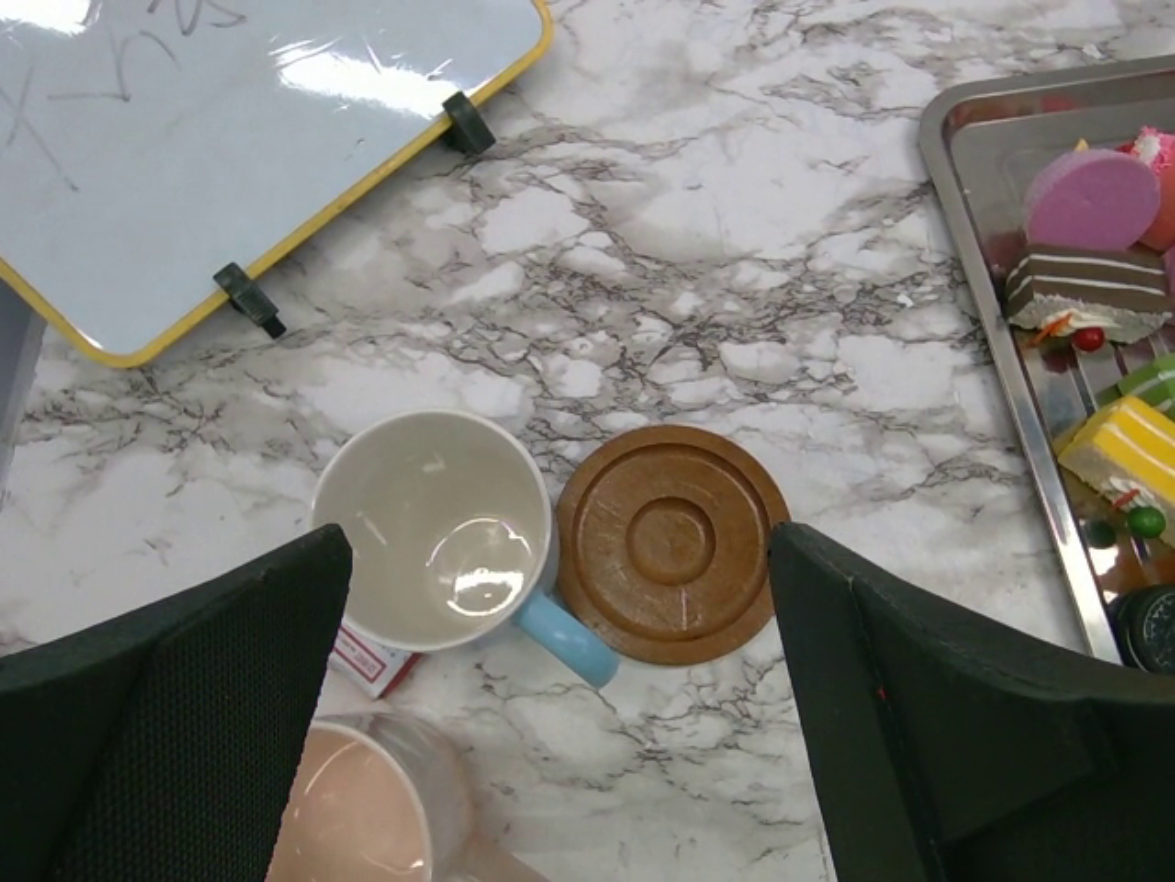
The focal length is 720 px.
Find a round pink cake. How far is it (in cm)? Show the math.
Pixel: (1091, 201)
Edges: (1092, 149), (1092, 248)
Size in pixels = 248 - 149 = 99 px
Physical size ≈ 4.6 cm
Depth = focal length × physical size / size in pixels = 720 × 4.6 / 99 = 33.5 cm
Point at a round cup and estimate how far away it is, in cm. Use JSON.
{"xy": [437, 500], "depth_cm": 31.1}
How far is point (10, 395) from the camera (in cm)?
38.1
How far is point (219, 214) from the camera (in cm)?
34.8
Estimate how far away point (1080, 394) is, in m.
0.346
